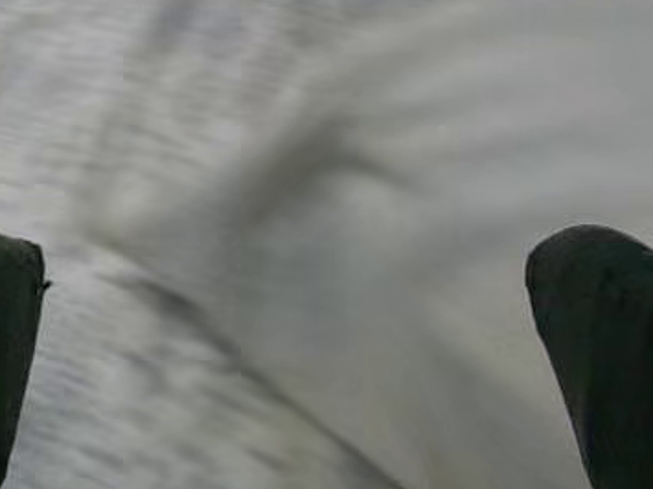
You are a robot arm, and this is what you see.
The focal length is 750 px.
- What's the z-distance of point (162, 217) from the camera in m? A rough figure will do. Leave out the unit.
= 0.27
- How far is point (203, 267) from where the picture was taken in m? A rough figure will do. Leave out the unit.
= 0.27
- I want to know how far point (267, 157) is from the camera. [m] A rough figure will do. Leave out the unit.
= 0.25
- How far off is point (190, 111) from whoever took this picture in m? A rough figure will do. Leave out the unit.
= 0.39
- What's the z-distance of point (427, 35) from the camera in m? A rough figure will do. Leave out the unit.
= 0.24
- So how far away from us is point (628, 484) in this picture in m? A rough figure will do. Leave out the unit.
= 0.09
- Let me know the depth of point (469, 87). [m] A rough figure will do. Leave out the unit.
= 0.22
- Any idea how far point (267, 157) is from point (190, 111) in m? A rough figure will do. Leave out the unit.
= 0.16
